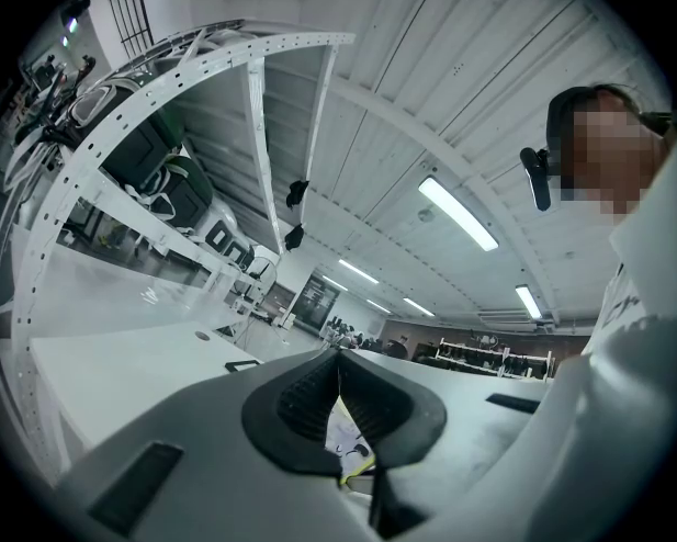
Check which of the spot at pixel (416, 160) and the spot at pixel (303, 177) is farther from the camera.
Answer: the spot at pixel (416, 160)
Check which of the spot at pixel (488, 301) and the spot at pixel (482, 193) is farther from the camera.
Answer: the spot at pixel (488, 301)
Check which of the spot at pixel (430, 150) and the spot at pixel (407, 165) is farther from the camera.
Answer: the spot at pixel (407, 165)
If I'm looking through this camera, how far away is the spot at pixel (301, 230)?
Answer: 183 centimetres
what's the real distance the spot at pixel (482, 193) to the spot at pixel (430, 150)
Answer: 69 centimetres
